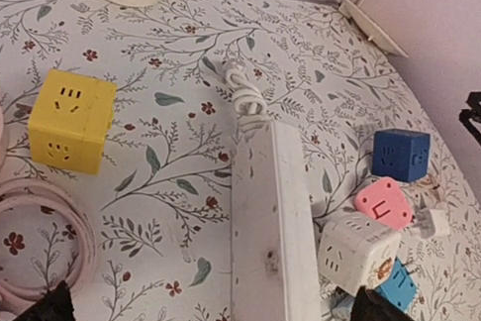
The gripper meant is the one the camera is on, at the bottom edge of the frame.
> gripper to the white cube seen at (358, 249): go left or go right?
right
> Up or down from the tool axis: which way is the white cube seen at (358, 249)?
down
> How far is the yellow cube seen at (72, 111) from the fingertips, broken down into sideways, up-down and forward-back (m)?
left: 0.103, up: 0.007 and forward: 0.157
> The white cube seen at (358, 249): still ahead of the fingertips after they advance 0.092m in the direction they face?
yes
